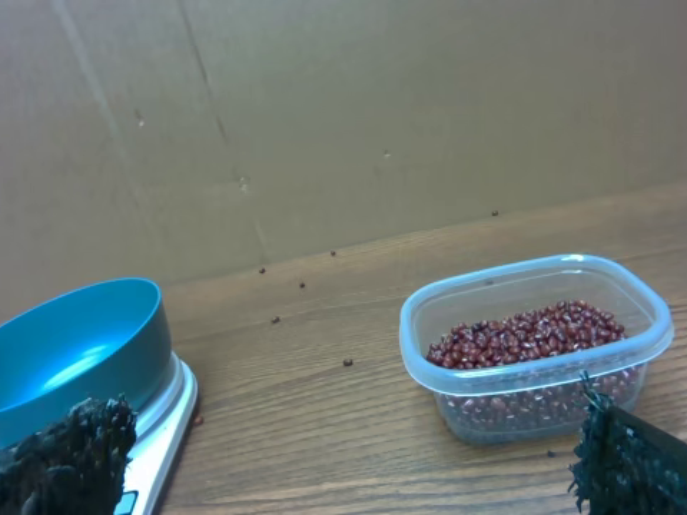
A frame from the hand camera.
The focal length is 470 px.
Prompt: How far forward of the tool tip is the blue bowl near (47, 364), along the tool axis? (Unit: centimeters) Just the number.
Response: 26.0

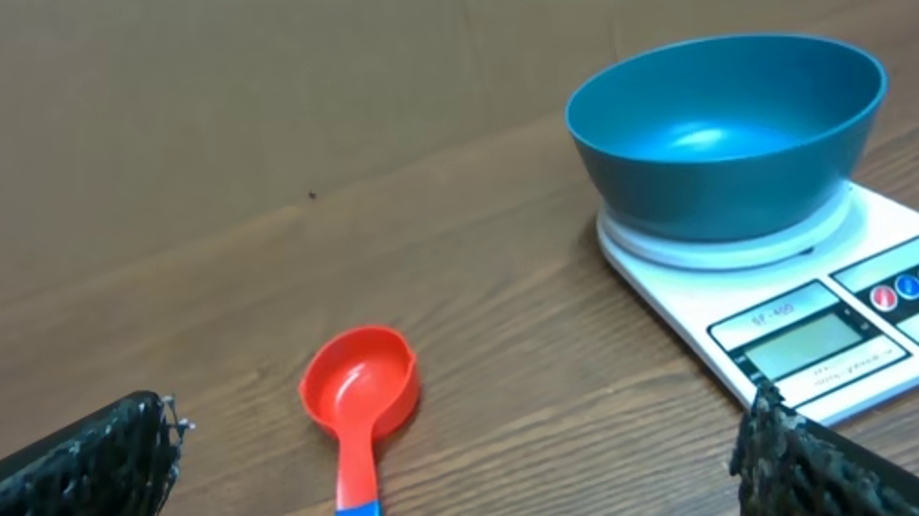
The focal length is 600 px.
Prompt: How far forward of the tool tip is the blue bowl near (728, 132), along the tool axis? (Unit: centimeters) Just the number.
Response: 32.0

